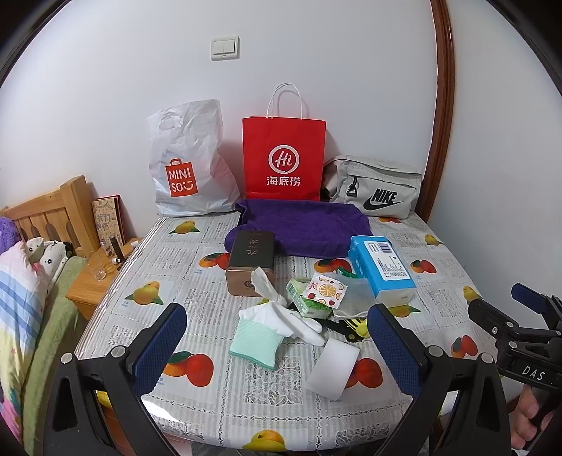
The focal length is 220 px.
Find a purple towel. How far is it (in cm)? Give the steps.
Pixel: (307, 228)
Edges: (239, 223), (371, 234)
Size in the image = sqrt((371 - 239)^2 + (234 - 223)^2) = 132 px
Physical size ≈ 33.9 cm
Depth = focal length * physical size / size in the image = 220 * 33.9 / 132 = 56.5 cm
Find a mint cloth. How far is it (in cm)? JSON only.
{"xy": [256, 342], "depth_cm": 27.5}
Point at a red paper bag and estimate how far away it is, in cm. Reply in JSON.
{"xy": [283, 149], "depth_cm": 55.2}
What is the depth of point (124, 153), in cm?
61.4
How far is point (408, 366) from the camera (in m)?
0.063
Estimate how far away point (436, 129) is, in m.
0.583
